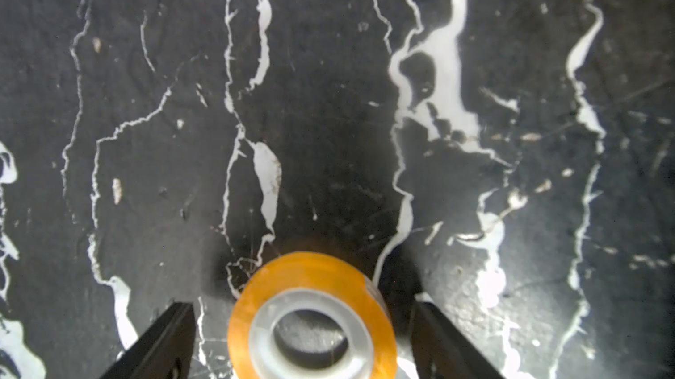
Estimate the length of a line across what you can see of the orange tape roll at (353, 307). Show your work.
Real size ~ 4.5 cm
Edges: (227, 337), (395, 337)
Size in pixels = 395 - 227 = 168 px
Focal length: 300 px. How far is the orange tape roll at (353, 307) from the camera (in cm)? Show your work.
Distance = focal length * real size / size in pixels = 300 * 4.5 / 168 = 8.0 cm
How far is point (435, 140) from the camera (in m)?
0.076
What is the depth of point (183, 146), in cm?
8.7
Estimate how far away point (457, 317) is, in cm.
8.4
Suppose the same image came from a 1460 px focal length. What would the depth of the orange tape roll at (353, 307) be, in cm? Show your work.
Distance = focal length * real size / size in pixels = 1460 * 4.5 / 168 = 39.1 cm
